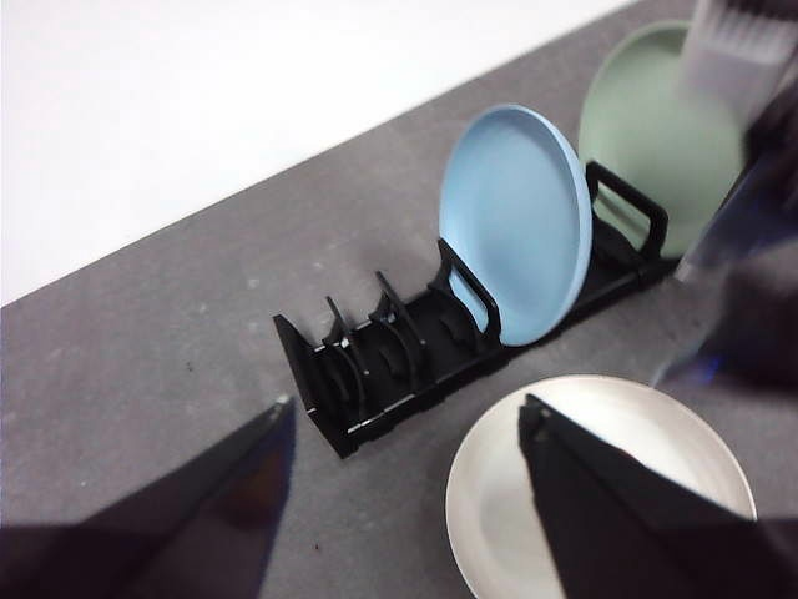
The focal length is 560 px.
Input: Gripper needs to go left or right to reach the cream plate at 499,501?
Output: right
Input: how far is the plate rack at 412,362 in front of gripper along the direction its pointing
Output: 34.2 centimeters
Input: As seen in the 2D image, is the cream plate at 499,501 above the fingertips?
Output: no
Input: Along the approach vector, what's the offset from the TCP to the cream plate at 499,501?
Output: 23.7 centimeters
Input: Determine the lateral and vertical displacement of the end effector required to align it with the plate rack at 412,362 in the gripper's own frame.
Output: right 0.3 centimeters / down 15.9 centimeters
